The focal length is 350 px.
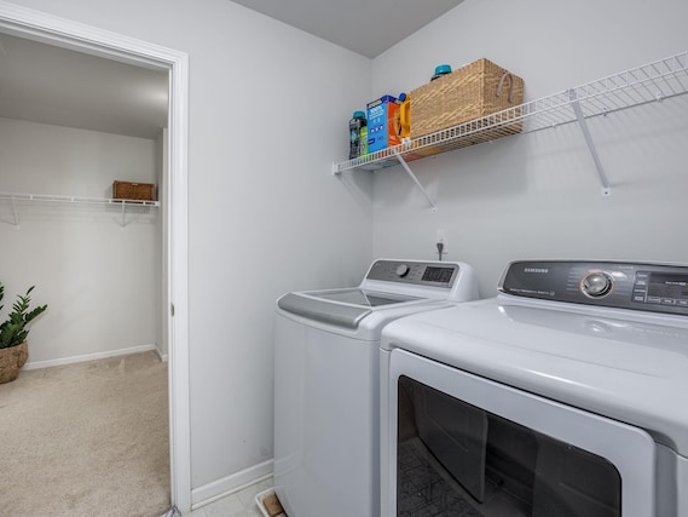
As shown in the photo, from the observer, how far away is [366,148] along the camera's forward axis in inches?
75.4

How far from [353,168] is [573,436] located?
6.10 ft

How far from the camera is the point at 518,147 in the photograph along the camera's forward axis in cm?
152

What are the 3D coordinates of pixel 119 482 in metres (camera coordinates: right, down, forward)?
(-1.18, 1.18, 1.86)

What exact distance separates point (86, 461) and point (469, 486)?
89.5 inches

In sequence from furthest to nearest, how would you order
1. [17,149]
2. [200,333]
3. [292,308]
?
1. [17,149]
2. [200,333]
3. [292,308]

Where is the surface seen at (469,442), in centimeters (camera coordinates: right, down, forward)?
(28, 40, 76)

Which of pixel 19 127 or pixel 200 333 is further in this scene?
pixel 19 127

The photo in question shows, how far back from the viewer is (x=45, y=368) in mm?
3582

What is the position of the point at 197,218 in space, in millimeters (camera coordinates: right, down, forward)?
(-697, -190, 1679)

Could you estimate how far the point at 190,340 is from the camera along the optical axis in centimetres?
167

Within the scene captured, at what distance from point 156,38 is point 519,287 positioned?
6.05ft

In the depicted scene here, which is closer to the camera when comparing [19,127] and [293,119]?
[293,119]

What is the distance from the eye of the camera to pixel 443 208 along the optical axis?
1852 millimetres

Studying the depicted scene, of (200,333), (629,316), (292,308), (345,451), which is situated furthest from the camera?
(200,333)

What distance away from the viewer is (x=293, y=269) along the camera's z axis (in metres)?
1.97

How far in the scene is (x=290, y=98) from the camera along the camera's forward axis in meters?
1.96

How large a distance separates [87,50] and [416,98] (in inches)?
56.1

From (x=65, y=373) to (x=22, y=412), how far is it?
0.85 meters

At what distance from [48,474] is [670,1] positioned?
343cm

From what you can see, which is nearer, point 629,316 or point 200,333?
point 629,316

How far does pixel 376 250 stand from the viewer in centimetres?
230

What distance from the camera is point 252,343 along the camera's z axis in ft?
6.02
